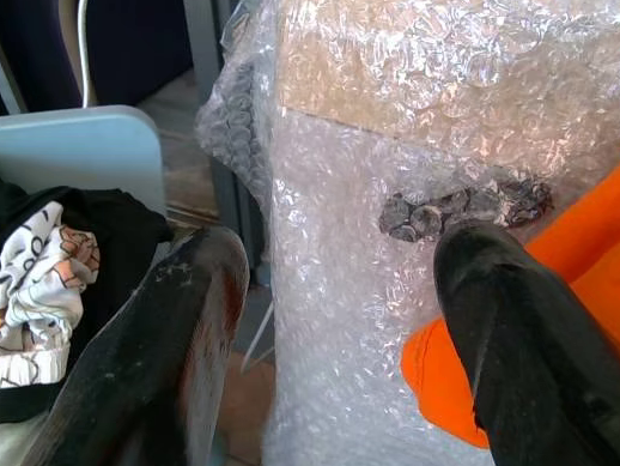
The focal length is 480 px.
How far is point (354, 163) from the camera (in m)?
0.177
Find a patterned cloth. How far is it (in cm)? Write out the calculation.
Pixel: (2, 325)
Opposite edges: (11, 235), (11, 386)
Span in the image = 386 - 235 = 151 px
Actual span ≈ 9.6 cm
Distance = focal length × actual span / span in the image = 480 × 9.6 / 151 = 30.5 cm
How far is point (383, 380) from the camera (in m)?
0.215
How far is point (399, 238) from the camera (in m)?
0.177
